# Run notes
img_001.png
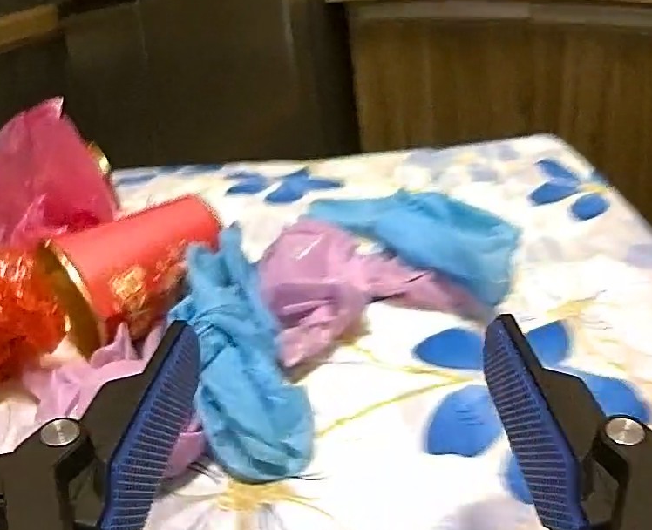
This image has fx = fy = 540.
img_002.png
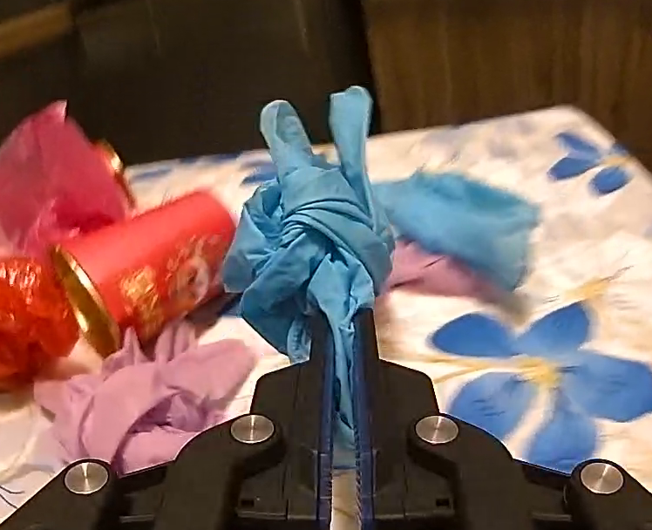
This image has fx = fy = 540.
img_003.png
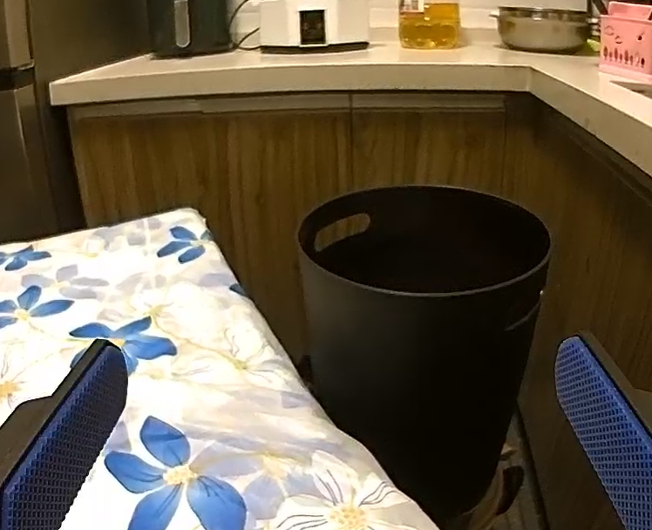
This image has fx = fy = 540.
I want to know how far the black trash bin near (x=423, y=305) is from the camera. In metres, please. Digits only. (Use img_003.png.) 0.359
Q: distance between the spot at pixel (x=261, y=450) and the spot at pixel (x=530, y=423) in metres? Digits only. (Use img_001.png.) 0.105
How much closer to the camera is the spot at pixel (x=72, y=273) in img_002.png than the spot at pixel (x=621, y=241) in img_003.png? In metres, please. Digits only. 0.373
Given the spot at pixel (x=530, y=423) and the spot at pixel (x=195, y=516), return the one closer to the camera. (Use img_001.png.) spot at pixel (x=530, y=423)
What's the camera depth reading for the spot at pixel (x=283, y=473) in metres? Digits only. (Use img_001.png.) 0.173
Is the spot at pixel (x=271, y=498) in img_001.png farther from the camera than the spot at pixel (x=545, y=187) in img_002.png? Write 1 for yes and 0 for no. 0
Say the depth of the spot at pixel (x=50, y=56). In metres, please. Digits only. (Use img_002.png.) 1.148
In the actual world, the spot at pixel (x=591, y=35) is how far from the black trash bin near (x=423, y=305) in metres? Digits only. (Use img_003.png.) 1.160
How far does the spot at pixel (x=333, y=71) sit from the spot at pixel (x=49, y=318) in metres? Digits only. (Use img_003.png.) 0.667
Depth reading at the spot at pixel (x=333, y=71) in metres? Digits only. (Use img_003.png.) 0.911
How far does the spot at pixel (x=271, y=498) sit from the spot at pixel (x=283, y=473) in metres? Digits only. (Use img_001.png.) 0.010
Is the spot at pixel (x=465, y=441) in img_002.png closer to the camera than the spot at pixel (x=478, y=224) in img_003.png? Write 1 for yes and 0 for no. 1
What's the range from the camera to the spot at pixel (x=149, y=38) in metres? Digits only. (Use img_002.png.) 0.957
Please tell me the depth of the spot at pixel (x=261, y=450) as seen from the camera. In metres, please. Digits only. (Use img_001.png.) 0.170
